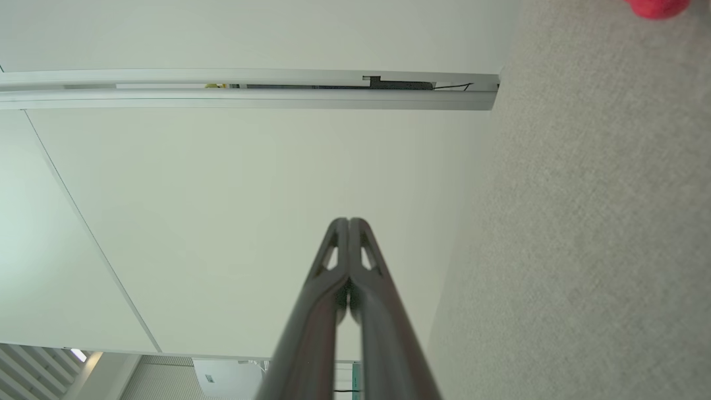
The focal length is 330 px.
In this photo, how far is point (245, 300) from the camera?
1.050 metres

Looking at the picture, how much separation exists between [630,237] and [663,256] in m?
0.019

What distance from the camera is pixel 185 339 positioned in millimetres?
1209

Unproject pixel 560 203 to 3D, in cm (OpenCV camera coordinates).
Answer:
(13.5, 0.2, 21.1)

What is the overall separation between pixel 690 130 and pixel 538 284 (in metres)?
0.139

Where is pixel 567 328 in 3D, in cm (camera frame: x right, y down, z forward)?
(13.2, 8.0, 19.6)

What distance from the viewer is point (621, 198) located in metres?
0.160

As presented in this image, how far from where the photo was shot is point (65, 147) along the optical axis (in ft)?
2.477

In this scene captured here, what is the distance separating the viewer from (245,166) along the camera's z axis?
30.02 inches

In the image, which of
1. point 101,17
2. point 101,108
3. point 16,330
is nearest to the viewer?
point 101,17

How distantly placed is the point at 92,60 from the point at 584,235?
85.9 cm

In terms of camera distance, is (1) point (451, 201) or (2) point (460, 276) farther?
(1) point (451, 201)

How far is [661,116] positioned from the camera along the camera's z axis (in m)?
0.139

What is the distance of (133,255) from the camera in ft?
3.130

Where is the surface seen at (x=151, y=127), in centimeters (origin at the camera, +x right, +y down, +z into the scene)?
(-45.5, -16.3, 71.7)

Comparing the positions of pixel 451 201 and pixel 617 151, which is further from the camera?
pixel 451 201

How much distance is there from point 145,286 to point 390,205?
0.854m

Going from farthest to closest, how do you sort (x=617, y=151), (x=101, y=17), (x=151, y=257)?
(x=151, y=257) > (x=101, y=17) > (x=617, y=151)

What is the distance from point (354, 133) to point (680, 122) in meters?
0.596

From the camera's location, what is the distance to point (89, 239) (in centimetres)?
92.5

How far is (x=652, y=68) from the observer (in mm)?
144

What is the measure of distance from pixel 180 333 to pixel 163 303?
0.581ft

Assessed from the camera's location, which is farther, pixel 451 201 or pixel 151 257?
pixel 151 257
